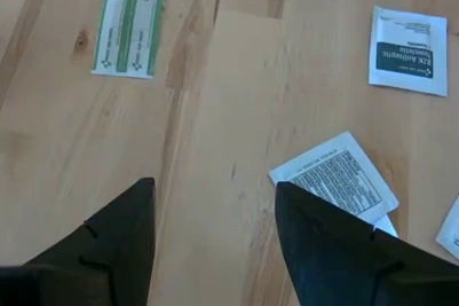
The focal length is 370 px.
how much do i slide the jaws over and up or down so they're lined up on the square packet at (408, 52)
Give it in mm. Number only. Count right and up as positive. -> (134, 22)
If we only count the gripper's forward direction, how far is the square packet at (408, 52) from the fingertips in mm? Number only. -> 147
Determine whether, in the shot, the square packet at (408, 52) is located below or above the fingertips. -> above
